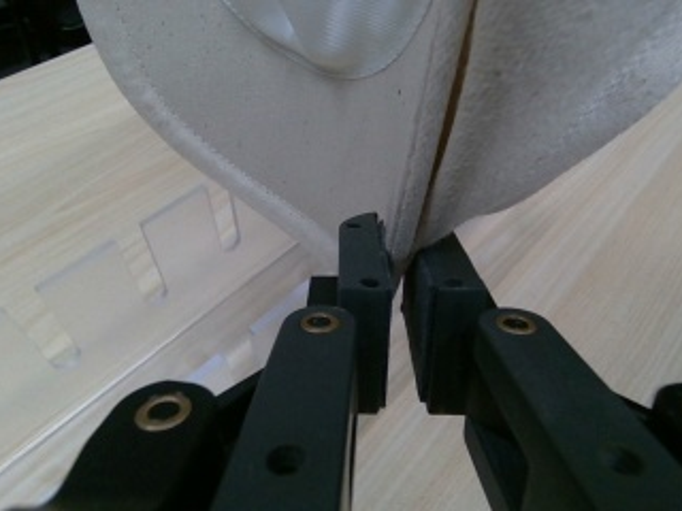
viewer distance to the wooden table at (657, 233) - 24.8cm.
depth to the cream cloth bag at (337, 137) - 14.2cm.
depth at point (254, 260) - 23.8cm.
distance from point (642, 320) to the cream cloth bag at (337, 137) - 17.6cm.
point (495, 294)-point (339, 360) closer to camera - Point (339, 360).
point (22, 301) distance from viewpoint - 23.5cm.
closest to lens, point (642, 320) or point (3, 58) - Point (642, 320).
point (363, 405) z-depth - 8.7cm.
